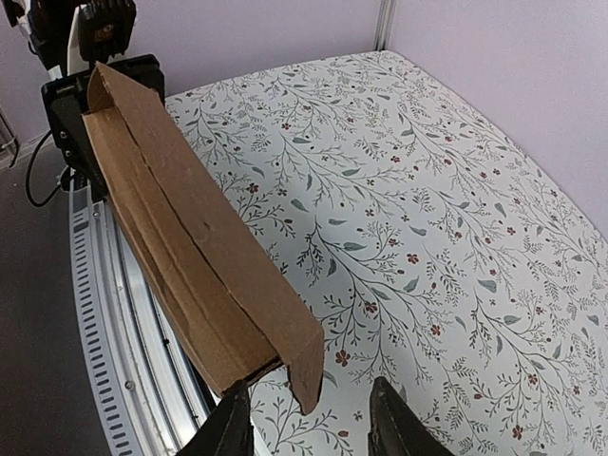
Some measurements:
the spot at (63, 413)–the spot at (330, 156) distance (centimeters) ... 55.0
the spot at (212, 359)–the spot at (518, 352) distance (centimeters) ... 40.9
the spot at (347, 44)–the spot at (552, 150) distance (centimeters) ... 61.5
